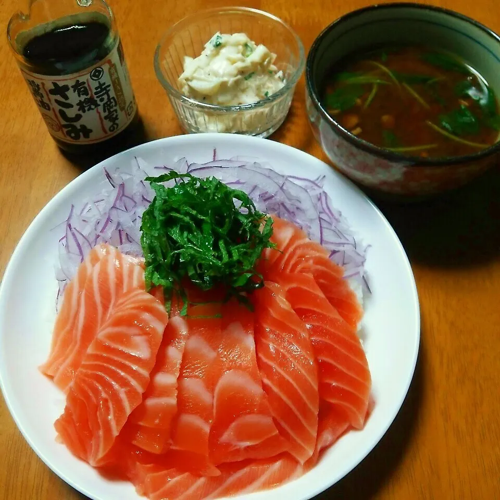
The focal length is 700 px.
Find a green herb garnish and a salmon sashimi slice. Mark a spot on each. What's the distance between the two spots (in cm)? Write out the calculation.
Green herb garnish: at (202, 237), depth ≈ 33.5 cm
Salmon sashimi slice: at (112, 376), depth ≈ 31.4 cm
Difference in the image plane ≈ 7.4 cm
Depth difference = 33.5 - 31.4 = 2.1 cm
Distance = √(difference in the image plane² + depth difference²) = √(7.4² + 2.1²) = 7.7 cm
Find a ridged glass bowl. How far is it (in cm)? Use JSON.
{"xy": [194, 46], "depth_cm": 44.5}
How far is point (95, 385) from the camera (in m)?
0.32
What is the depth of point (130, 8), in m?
0.47
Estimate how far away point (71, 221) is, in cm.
36.4
